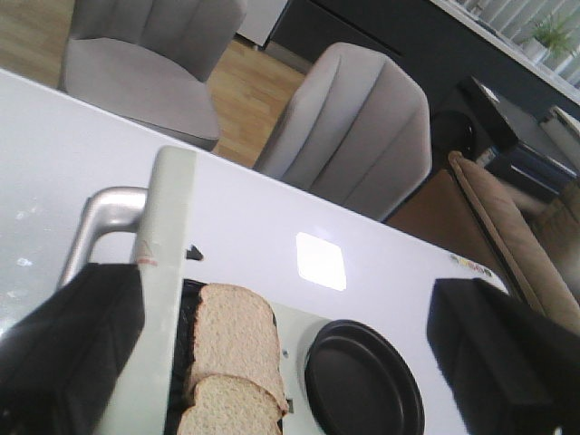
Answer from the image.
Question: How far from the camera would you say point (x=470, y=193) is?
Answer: Somewhere near 173.4cm.

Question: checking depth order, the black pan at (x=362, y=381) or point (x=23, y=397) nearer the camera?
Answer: Point (x=23, y=397) is nearer the lens.

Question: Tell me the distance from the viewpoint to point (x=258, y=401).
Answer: Close to 42.7cm.

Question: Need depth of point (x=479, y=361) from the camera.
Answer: Around 8.0cm.

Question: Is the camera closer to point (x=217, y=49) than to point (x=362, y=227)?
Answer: No

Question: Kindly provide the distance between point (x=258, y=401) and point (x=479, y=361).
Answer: I get 38.9cm.

